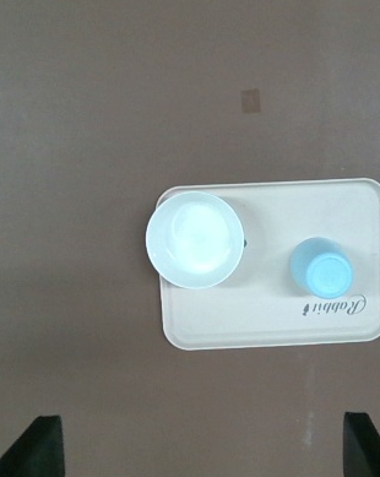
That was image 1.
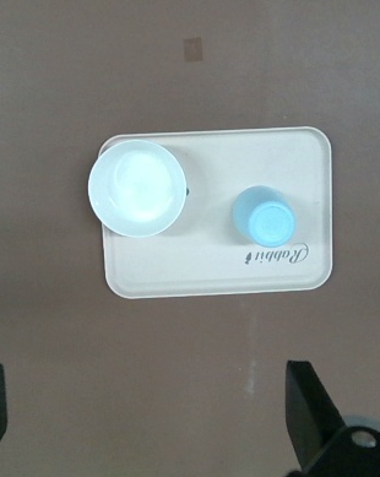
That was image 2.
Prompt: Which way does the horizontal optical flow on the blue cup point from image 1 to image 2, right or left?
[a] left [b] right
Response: a

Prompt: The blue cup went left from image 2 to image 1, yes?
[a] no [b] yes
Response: a

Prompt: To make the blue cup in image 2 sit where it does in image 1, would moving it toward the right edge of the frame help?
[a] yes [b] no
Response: a

